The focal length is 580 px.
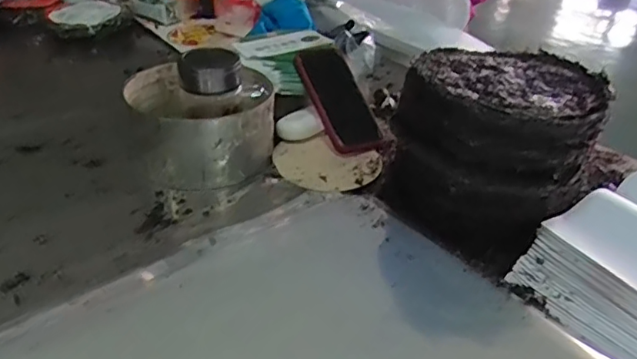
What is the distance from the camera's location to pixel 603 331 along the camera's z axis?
1.700 feet

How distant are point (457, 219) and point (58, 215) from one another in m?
0.45

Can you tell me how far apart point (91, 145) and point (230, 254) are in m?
0.32

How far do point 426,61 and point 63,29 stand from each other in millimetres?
771

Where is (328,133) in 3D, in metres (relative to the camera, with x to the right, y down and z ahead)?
(0.014, -0.063, 0.790)

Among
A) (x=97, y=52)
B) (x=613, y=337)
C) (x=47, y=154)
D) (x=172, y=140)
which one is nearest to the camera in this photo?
(x=613, y=337)

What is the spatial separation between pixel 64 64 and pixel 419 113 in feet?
2.85

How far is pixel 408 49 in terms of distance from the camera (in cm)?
110.0

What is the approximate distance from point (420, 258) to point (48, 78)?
0.92 metres

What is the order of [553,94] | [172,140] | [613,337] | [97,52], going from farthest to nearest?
1. [97,52]
2. [172,140]
3. [553,94]
4. [613,337]

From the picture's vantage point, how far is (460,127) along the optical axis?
56.4 cm

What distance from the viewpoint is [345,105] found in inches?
31.95

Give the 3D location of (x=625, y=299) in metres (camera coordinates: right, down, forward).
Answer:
(0.282, 0.110, 0.530)

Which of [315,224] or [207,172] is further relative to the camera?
[207,172]

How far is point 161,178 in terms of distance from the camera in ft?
2.37

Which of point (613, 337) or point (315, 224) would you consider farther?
point (315, 224)

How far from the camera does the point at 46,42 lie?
1183 millimetres

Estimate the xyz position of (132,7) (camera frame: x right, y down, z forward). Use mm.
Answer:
(-396, -367, 1231)

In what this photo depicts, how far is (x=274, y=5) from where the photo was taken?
1098 mm

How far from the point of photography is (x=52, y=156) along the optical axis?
0.77 m

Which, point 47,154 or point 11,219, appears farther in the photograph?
point 47,154

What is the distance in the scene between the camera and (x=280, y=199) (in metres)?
0.70

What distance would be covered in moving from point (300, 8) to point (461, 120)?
59.1 cm
